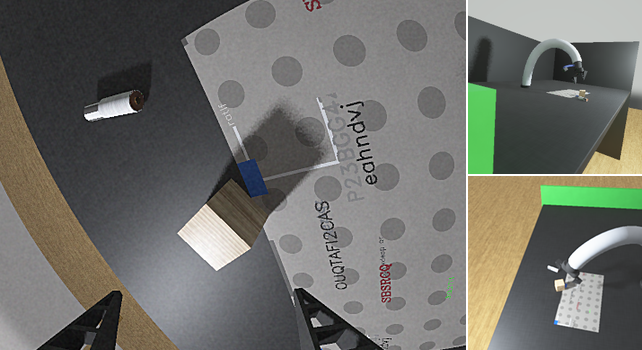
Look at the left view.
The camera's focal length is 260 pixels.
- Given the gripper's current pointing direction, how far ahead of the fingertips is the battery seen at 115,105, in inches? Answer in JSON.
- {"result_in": 5.1}
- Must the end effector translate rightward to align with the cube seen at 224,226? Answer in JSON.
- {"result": true}
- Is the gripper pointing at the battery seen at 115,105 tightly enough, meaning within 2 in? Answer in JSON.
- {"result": false}
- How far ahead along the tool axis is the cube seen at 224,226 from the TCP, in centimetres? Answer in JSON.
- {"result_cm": 5.6}
